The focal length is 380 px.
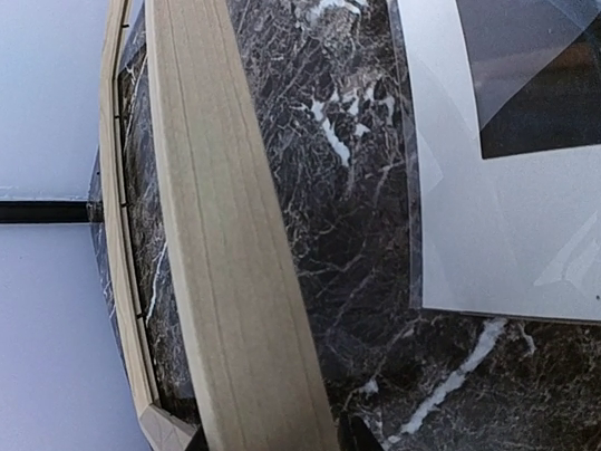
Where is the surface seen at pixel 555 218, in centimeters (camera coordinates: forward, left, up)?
(9.9, -7.8, 0.2)

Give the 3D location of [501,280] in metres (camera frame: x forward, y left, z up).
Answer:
(0.113, -0.066, -0.018)

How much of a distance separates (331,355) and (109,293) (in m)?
0.42

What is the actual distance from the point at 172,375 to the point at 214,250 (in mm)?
283

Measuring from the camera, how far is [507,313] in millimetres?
111

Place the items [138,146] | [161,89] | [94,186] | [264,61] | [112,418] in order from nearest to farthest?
[161,89] → [264,61] → [138,146] → [112,418] → [94,186]

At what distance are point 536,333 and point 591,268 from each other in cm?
2.7

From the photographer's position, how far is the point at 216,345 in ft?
0.23

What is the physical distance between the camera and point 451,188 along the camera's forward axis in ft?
0.41

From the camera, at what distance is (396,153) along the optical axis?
0.14 m

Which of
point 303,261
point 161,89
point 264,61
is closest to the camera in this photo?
point 161,89

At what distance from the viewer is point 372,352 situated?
0.498ft

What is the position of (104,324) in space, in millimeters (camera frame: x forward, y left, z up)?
(513, 296, -150)

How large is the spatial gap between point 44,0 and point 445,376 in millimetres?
551

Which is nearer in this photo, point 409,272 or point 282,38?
point 409,272

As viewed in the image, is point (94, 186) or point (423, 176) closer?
point (423, 176)

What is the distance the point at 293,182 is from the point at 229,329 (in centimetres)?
12.4

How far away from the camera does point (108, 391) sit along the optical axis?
44.1cm

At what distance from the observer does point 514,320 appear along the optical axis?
109 mm

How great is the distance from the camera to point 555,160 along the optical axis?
0.321 feet

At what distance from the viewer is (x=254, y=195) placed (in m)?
0.09

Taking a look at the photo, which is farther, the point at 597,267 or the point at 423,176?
the point at 423,176

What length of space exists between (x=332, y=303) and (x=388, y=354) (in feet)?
0.12
